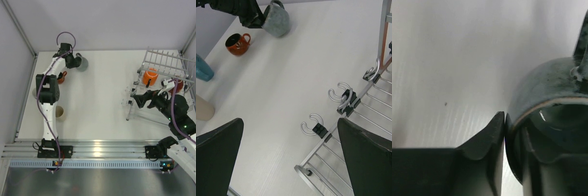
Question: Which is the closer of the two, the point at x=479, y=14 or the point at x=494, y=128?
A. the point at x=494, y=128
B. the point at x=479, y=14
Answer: A

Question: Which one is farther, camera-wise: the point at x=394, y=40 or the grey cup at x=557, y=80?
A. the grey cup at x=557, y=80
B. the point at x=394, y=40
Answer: B

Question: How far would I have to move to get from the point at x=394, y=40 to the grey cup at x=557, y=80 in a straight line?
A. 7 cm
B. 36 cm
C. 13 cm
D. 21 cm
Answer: C

